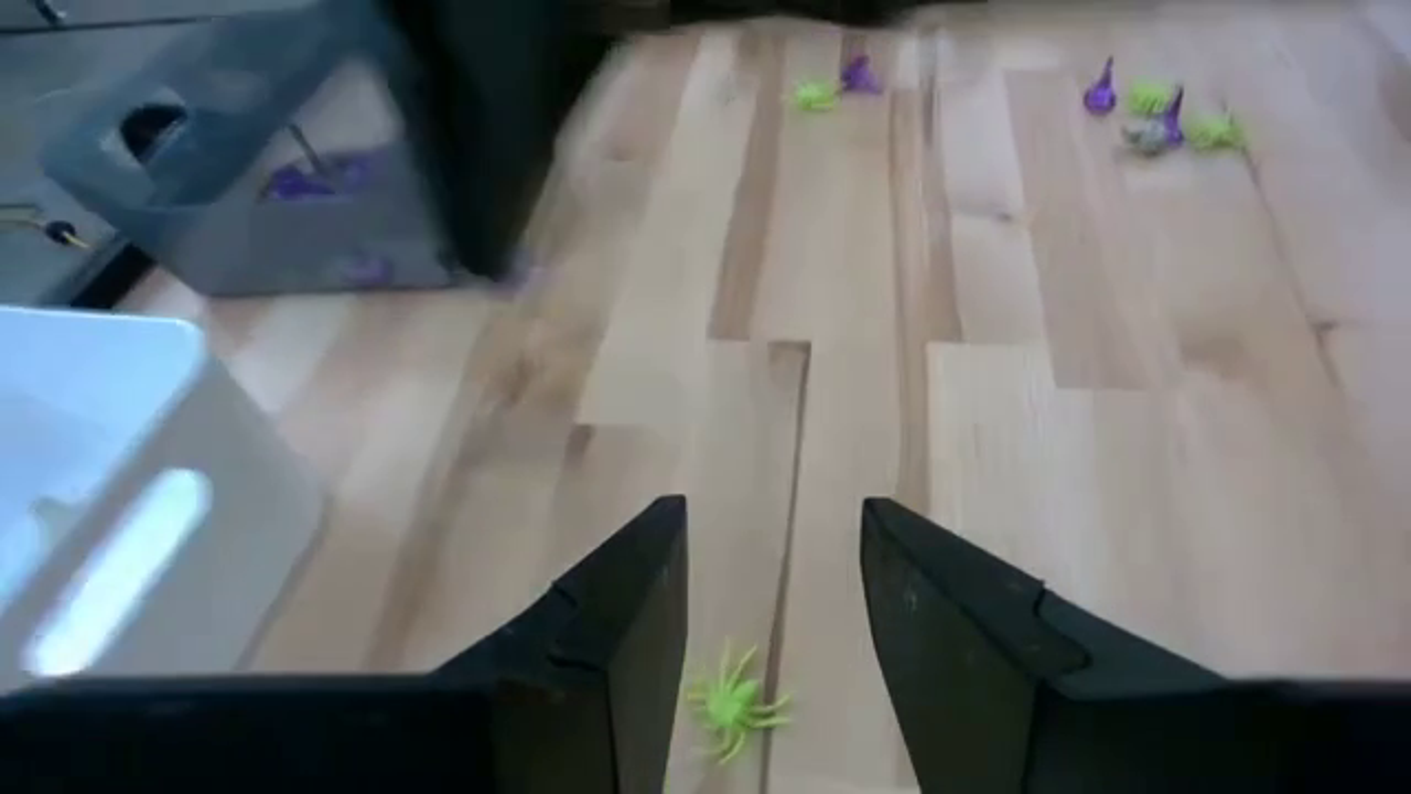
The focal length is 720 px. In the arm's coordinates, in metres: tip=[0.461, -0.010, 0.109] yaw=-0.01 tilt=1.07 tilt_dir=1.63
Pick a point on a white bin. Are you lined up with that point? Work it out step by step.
White bin: pixel (159, 492)
Going straight down, the gripper lands at: (806, 742)
Error right in the picture ≈ -0.171 m
Error up in the picture ≈ 0.052 m
Picture right, in the arm's axes = (cos(yaw), sin(yaw)) = (cos(-0.01), sin(-0.01)) = (1.000, -0.010)
Picture up, in the arm's axes = (-sin(yaw), cos(yaw)) = (0.010, 1.000)
Move = error right × picture right + error up × picture up = -0.171 × (1.000, -0.010) + 0.052 × (0.010, 1.000) = (-0.170, 0.054) m
Target = tip + move = (0.461, -0.010) + (-0.170, 0.054) = (0.291, 0.044) m
Length of the move = √((-0.170)² + 0.054²) = 0.178 m
Lined up (within 0.02 m)? 0.178 ≥ 0.02, so no
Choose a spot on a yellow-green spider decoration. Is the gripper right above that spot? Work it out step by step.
Yellow-green spider decoration: pixel (733, 713)
Going straight down, the gripper lands at: (806, 742)
Error right in the picture ≈ -0.019 m
Error up in the picture ≈ 0.009 m
Picture right, in the arm's axes = (cos(yaw), sin(yaw)) = (cos(-0.01), sin(-0.01)) = (1.000, -0.010)
Picture up, in the arm's axes = (-sin(yaw), cos(yaw)) = (0.010, 1.000)
Move = error right × picture right + error up × picture up = -0.019 × (1.000, -0.010) + 0.009 × (0.010, 1.000) = (-0.019, 0.009) m
Target = tip + move = (0.461, -0.010) + (-0.019, 0.009) = (0.442, -0.001) m
Length of the move = √((-0.019)² + 0.009²) = 0.021 m
Lined up (within 0.02 m)? 0.021 ≥ 0.02, so no
